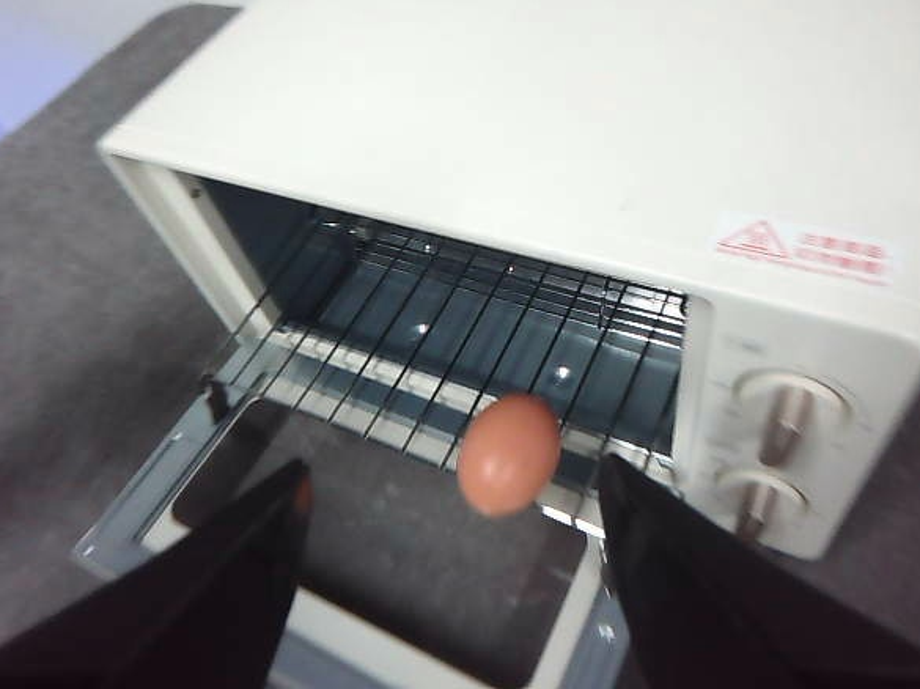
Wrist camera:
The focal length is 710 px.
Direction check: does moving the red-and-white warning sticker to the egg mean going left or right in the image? left
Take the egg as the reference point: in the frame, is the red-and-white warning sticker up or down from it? up
